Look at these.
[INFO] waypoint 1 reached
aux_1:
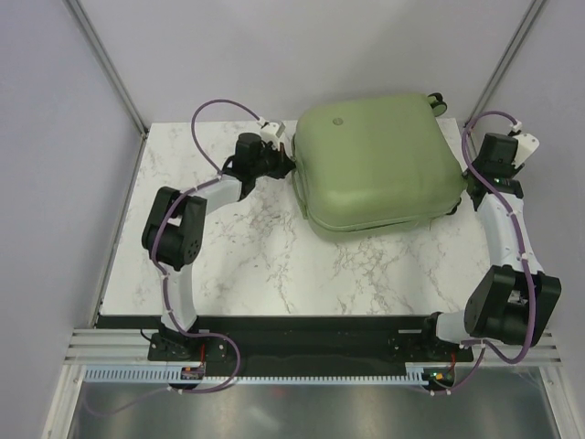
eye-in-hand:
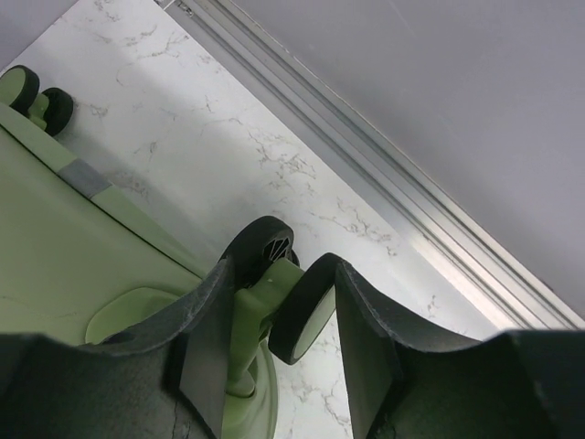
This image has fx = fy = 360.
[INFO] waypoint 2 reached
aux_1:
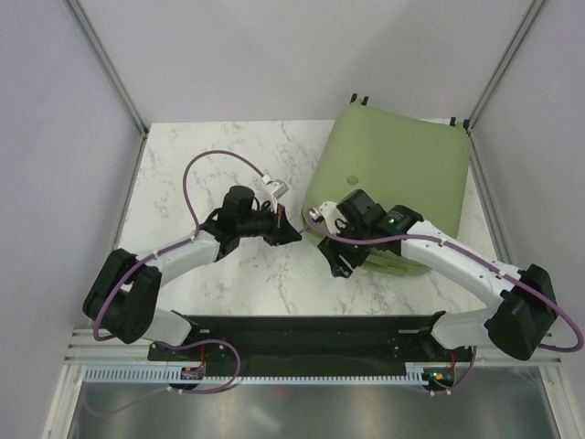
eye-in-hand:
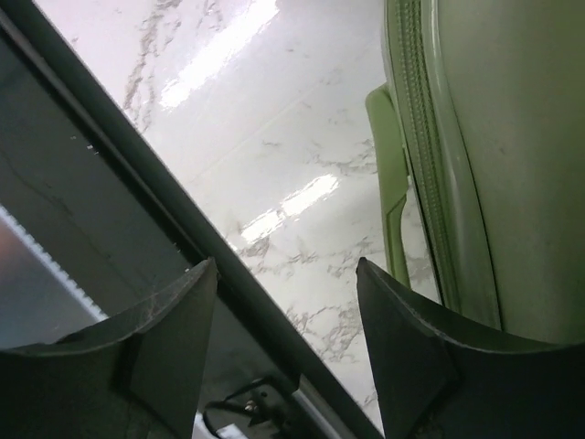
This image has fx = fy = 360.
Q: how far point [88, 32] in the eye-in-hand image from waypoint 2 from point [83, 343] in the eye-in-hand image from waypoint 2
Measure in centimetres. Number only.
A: 25.7
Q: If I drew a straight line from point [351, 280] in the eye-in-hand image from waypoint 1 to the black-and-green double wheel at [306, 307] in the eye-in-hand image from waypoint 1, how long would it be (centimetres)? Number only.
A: 3.2
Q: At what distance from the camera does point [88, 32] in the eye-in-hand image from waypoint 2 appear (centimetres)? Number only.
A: 24.7
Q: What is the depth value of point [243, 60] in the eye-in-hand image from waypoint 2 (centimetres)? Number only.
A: 23.5
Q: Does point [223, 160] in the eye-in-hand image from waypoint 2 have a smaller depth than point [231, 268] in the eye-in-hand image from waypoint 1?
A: No.
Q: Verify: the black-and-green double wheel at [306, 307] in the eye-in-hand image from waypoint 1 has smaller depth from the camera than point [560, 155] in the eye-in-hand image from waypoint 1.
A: Yes.
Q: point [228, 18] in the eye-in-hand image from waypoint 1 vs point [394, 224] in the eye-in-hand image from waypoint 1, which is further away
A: point [228, 18] in the eye-in-hand image from waypoint 1
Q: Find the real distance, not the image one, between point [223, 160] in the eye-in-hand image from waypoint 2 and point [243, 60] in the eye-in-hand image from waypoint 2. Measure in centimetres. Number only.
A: 7.0
